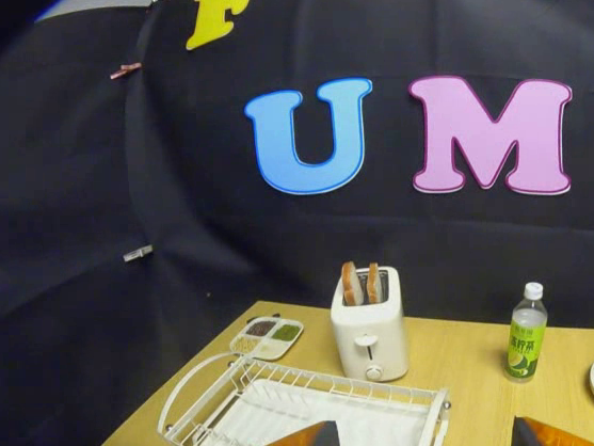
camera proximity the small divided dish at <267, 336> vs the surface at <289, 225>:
the small divided dish at <267, 336>
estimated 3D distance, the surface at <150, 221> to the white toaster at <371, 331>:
821 millimetres
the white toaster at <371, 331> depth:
530 millimetres
